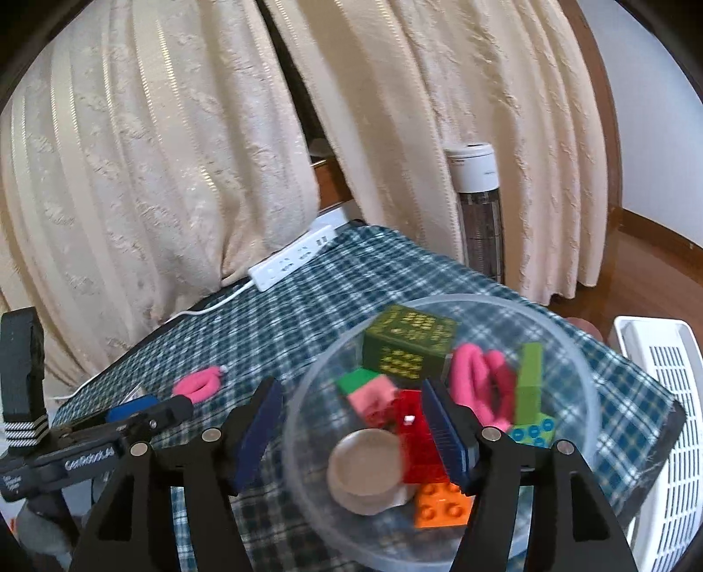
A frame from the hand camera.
Width across the dark green box @ (408, 344), please. Give it in centimeters. A rough figure will do. Format: JSON
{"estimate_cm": 6}
So how far away from us is the dark green box @ (408, 344) in this picture? Give it in centimeters. A rough figure will do. Format: JSON
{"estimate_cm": 19}
How far apart, point to point, are the white power strip @ (286, 261) and the dark green box @ (408, 344)? Give it in centimeters. A rough figure will do. Format: JSON
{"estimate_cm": 36}
